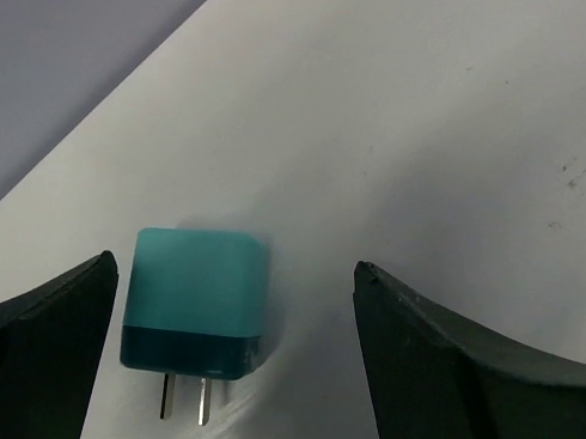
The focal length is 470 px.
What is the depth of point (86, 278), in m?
0.124
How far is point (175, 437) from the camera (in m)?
0.161
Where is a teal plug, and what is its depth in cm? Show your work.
Pixel: (193, 302)
Edges: (125, 315), (261, 333)
Span in the image = sqrt((261 - 125)^2 + (333 - 315)^2) = 137 px
True span ≈ 4.3 cm
Depth = focal length * true span / span in the image = 470 * 4.3 / 137 = 14.8 cm
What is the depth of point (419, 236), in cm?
15.3
